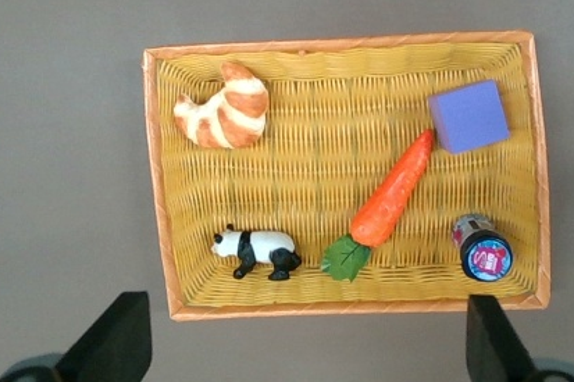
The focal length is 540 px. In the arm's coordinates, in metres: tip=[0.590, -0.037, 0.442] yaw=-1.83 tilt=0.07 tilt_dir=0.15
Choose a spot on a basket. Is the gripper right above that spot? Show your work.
Basket: pixel (348, 99)
Spot straight below the gripper: (345, 167)
Offset right in the image ~ 0.005 m
Offset up in the image ~ 0.077 m
Image right, in the arm's axes = (cos(yaw), sin(yaw)) = (cos(-1.83), sin(-1.83)) = (-0.256, -0.967)
Image up, in the arm's axes = (-sin(yaw), cos(yaw)) = (0.967, -0.256)
Move = offset right * image right + offset up * image up = 0.005 * (-0.256, -0.967) + 0.077 * (0.967, -0.256) = (0.073, -0.025) m
Target = tip + move = (0.590, -0.037) + (0.073, -0.025) = (0.663, -0.062) m
Length of the move = sqrt(0.073**2 + (-0.025)**2) = 0.077 m
Lined up (within 0.02 m)? 0.077 >= 0.02, so no
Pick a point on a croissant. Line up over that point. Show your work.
Croissant: pixel (228, 122)
Spot straight below the gripper: (345, 167)
Offset right in the image ~ -0.119 m
Offset up in the image ~ 0.054 m
Image right, in the arm's axes = (cos(yaw), sin(yaw)) = (cos(-1.83), sin(-1.83)) = (-0.256, -0.967)
Image up, in the arm's axes = (-sin(yaw), cos(yaw)) = (0.967, -0.256)
Move = offset right * image right + offset up * image up = -0.119 * (-0.256, -0.967) + 0.054 * (0.967, -0.256) = (0.083, 0.101) m
Target = tip + move = (0.590, -0.037) + (0.083, 0.101) = (0.673, 0.064) m
Length of the move = sqrt(0.083**2 + 0.101**2) = 0.131 m
Already lined up (within 0.02 m)? 0.131 >= 0.02, so no
